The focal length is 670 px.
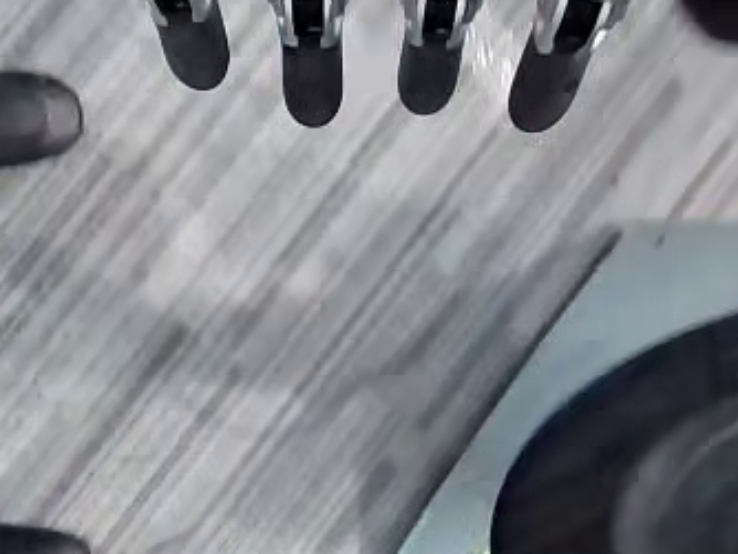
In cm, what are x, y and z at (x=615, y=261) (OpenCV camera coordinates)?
(31.2, -1.6, 88.2)

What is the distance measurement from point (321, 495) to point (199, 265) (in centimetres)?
27.6

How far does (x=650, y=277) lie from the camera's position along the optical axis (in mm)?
800

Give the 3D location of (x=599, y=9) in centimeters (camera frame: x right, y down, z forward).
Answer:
(3.9, -4.4, 12.6)

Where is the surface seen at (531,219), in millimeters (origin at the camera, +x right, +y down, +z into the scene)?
(194, -65, 837)

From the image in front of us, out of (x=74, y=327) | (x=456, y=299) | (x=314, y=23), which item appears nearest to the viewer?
(x=314, y=23)

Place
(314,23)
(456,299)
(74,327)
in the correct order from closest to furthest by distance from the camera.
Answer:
1. (314,23)
2. (74,327)
3. (456,299)

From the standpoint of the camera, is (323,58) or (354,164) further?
(354,164)

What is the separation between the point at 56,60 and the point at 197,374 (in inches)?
11.81

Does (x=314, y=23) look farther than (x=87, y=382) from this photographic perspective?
No

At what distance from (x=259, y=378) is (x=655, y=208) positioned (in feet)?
1.993

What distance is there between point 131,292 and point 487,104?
446mm

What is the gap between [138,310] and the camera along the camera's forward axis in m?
0.629

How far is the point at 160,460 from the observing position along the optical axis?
0.633 meters

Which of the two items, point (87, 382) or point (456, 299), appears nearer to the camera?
point (87, 382)

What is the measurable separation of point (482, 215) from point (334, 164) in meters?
0.193

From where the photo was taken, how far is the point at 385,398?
2.417 ft

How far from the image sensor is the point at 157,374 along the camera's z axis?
2.081 ft

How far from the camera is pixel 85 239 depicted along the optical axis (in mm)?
612

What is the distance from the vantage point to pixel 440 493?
78.7cm

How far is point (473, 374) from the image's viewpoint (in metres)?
0.794

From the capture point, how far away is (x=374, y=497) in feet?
2.388

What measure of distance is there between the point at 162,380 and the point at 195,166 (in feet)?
0.680
